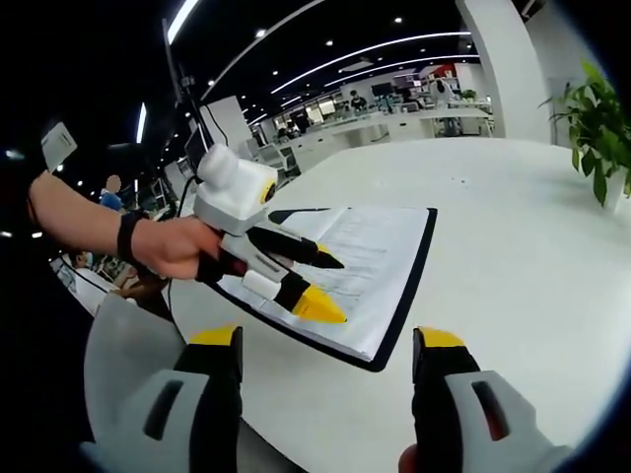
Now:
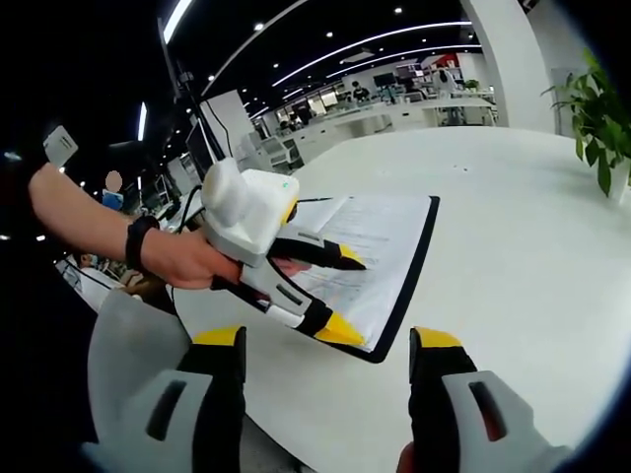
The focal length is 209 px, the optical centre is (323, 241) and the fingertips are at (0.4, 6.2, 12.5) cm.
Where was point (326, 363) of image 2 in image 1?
[326, 371]
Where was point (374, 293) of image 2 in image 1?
[373, 303]
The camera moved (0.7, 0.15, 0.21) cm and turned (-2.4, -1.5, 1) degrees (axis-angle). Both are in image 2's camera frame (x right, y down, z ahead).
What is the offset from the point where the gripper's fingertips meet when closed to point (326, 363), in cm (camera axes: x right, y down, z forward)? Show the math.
Same point in image 1: (326, 371)
Lens distortion: too large to triangulate
Estimated depth ≈ 19.6 cm
Right of the camera ≈ 0.4 cm
Down from the camera ≈ 13.0 cm
From the fingertips = (right, down, depth) - fingertips = (0.4, 13.0, 19.6) - (0.4, 6.2, 12.5) = (0.0, 6.8, 7.1) cm
Would closing now pinch that exact spot? no
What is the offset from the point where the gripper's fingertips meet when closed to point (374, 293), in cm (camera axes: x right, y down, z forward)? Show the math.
Same point in image 1: (373, 303)
Lens distortion: small
Corrected for the turn = (373, 303) rotated by (2.4, 1.5, -1) degrees = (379, 293)
Disparity in x = 379 - 374 = 5 px, too small to triangulate
Estimated depth ≈ 23.2 cm
Right of the camera ≈ 5.9 cm
Down from the camera ≈ 6.1 cm
From the fingertips = (right, down, depth) - fingertips = (5.9, 6.1, 23.2) - (0.4, 6.2, 12.5) = (5.5, -0.1, 10.7) cm
Would closing now pinch that exact spot? no
